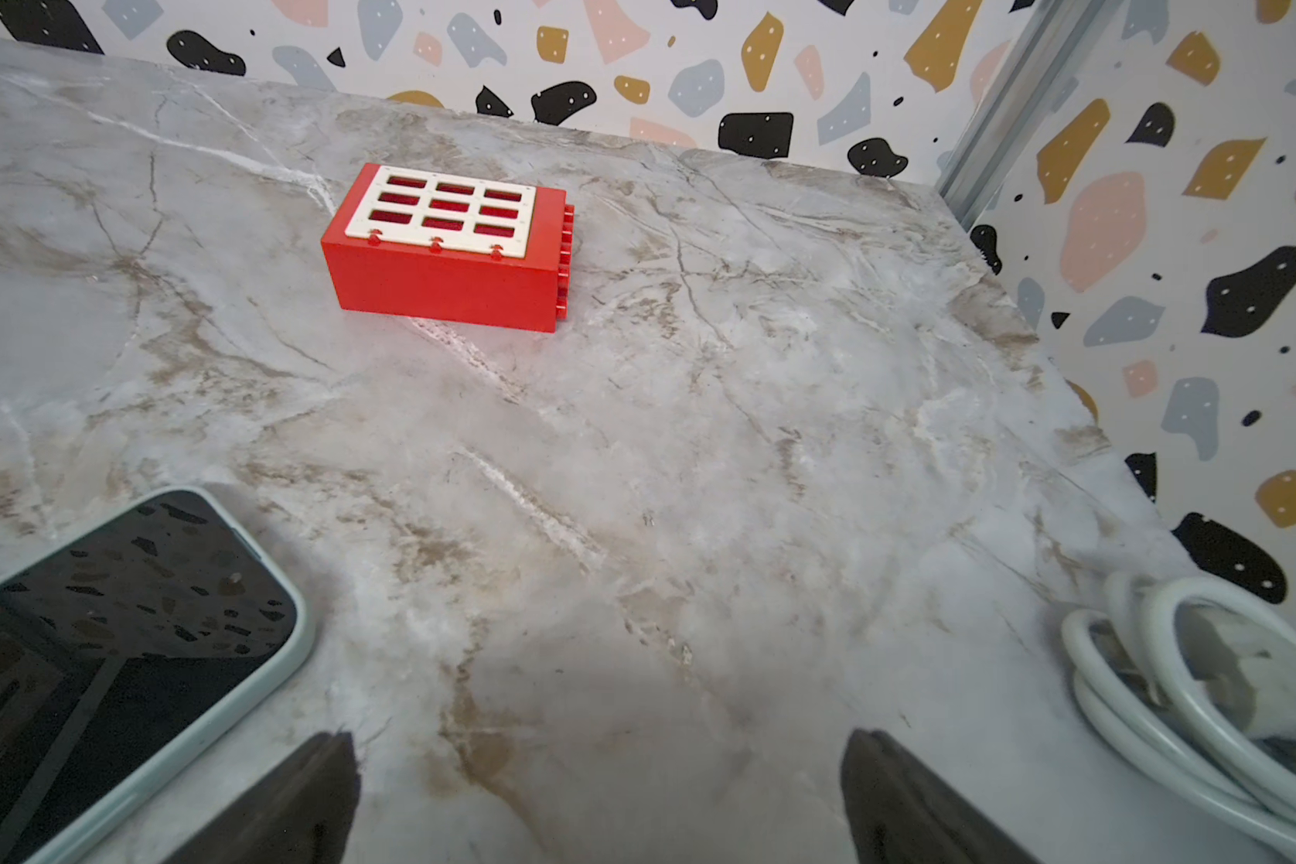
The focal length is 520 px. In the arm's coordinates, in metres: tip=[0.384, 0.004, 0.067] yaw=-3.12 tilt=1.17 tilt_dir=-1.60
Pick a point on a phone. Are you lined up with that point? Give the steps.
Phone: at (49, 701)
Going straight down, the gripper lands at: (582, 809)
Gap right in the picture ≈ -0.131 m
Gap up in the picture ≈ 0.016 m
Picture right, in the arm's axes = (cos(yaw), sin(yaw)) = (cos(-3.12), sin(-3.12)) = (-1.000, -0.022)
Picture up, in the arm's axes = (-sin(yaw), cos(yaw)) = (0.022, -1.000)
Move = gap right × picture right + gap up × picture up = -0.131 × (-1.000, -0.022) + 0.016 × (0.022, -1.000) = (0.131, -0.013) m
Target = tip + move = (0.384, 0.004) + (0.131, -0.013) = (0.515, -0.009) m
Distance to move = √(0.131² + (-0.013)²) = 0.132 m
Lined up (within 0.02 m)? 0.132 ≥ 0.02, so no
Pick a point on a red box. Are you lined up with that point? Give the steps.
Red box: at (431, 281)
Going straight down, the gripper lands at: (582, 809)
Gap right in the picture ≈ -0.073 m
Gap up in the picture ≈ 0.176 m
Picture right, in the arm's axes = (cos(yaw), sin(yaw)) = (cos(-3.12), sin(-3.12)) = (-1.000, -0.022)
Picture up, in the arm's axes = (-sin(yaw), cos(yaw)) = (0.022, -1.000)
Move = gap right × picture right + gap up × picture up = -0.073 × (-1.000, -0.022) + 0.176 × (0.022, -1.000) = (0.077, -0.174) m
Target = tip + move = (0.384, 0.004) + (0.077, -0.174) = (0.461, -0.170) m
Distance to move = √(0.077² + (-0.174)²) = 0.190 m
Lined up (within 0.02 m)? 0.190 ≥ 0.02, so no
